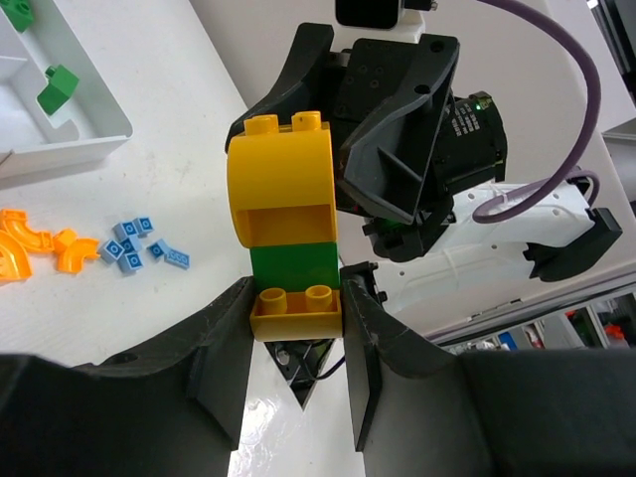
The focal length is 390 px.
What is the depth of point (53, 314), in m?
0.294
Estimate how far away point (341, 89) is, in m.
0.227
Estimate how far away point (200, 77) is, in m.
0.650
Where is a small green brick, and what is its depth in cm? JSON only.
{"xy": [58, 91], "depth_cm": 34.0}
